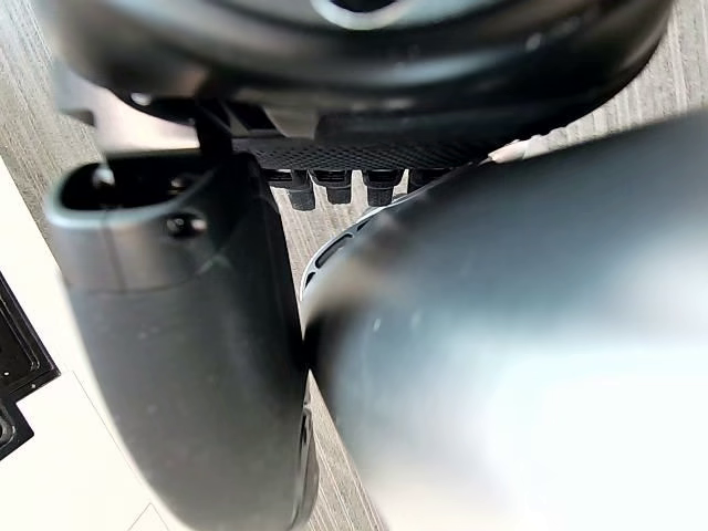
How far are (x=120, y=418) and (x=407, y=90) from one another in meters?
0.067

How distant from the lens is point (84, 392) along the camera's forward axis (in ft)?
2.681

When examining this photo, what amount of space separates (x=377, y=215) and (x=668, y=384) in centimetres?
6.1

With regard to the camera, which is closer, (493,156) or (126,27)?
(126,27)

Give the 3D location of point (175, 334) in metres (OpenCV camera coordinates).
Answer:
(-0.027, 0.009, 0.048)

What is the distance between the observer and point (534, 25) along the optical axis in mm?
41

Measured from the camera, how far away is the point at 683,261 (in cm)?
3.8

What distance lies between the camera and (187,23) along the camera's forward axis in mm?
39

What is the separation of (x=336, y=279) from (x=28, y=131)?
1.066 m

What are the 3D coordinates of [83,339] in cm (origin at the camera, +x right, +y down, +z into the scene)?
(-4.1, 1.0, 4.9)

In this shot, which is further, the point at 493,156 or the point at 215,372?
the point at 493,156

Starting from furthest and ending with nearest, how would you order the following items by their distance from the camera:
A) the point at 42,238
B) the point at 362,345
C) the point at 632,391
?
the point at 42,238 → the point at 362,345 → the point at 632,391

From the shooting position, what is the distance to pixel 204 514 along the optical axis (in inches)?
2.47

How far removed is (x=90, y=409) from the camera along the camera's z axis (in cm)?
82.6

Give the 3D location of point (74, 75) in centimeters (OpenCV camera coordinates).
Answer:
(-4.2, -2.8, 4.8)

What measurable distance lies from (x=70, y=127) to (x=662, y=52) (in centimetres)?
113.3

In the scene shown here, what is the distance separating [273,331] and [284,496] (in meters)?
0.040

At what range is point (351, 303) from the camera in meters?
0.067

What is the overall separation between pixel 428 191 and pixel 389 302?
3.1 cm

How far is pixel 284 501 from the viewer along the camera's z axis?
0.072 metres

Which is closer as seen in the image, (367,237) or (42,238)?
(367,237)

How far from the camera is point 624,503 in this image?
0.123ft

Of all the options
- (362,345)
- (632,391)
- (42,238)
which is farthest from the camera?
(42,238)
